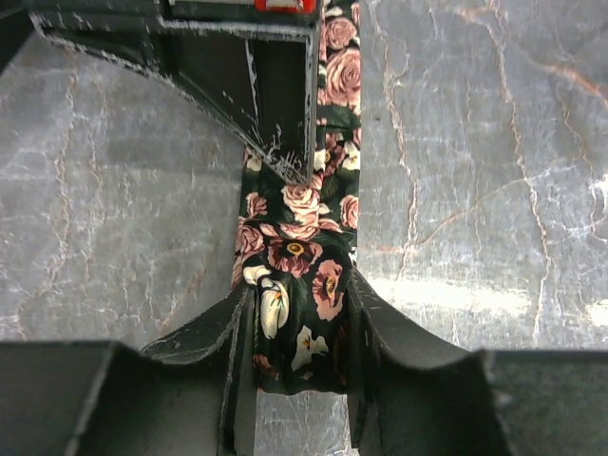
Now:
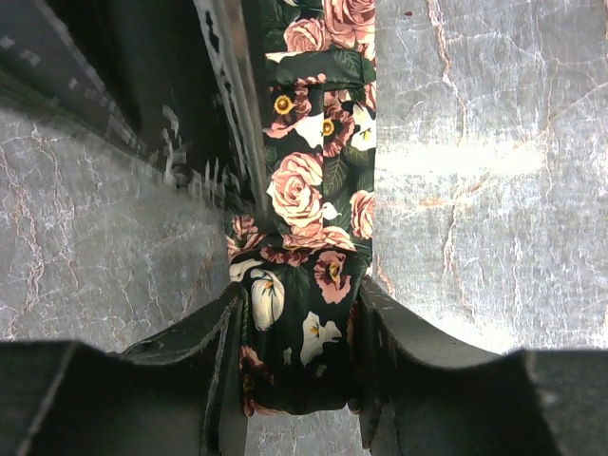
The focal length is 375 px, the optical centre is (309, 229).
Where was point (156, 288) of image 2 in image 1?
[152, 289]
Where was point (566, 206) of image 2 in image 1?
[493, 265]
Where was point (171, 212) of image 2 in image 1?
[180, 230]
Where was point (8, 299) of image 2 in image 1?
[24, 283]
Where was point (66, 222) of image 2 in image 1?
[94, 228]
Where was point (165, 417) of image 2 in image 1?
on the gripper
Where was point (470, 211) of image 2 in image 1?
[417, 259]
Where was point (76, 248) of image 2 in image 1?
[96, 248]
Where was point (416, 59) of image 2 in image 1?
[381, 147]
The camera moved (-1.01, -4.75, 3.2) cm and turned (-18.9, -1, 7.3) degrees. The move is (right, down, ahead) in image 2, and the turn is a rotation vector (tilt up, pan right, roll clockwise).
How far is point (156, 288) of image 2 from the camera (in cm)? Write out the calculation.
Match in image 1: (152, 289)
Lens distortion: small
Without the rotation = (152, 289) rotated by (18.9, 1, -7.3) degrees = (162, 183)
Shift in y = 183 - 288 = -105 px
Pixels from centre = 183 - 229 = -46 px
Depth = (focal length · move down - pixels from centre · move ahead) / shift = (375 · (-4.75) - (-46) · 3.2) / (-105) = (-1781.25 - (-147.2)) / (-105) = -1634.05 / (-105) = 15.6 cm
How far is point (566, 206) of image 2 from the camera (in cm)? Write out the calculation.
Match in image 1: (493, 265)
Lens distortion: small
Without the rotation = (493, 265) rotated by (18.9, 1, -7.3) degrees = (503, 114)
Shift in y = 114 - 206 = -92 px
Pixels from centre = 114 - 229 = -115 px
Depth = (focal length · move down - pixels from centre · move ahead) / shift = (375 · (-4.75) - (-115) · 3.2) / (-92) = (-1781.25 - (-368)) / (-92) = -1413.25 / (-92) = 15.4 cm
